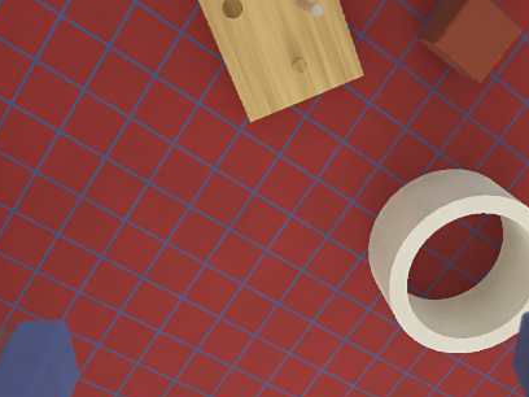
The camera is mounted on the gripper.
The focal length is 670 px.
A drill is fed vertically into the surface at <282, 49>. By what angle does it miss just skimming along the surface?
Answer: approx. 90°
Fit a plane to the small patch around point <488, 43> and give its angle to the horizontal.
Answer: approx. 0°
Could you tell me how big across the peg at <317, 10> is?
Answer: approx. 5 mm
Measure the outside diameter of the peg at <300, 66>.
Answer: approx. 7 mm
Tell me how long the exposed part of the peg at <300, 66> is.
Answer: approx. 10 mm
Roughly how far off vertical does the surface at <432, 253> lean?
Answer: approx. 90°
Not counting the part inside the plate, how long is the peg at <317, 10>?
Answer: approx. 48 mm
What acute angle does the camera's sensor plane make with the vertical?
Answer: approx. 70°
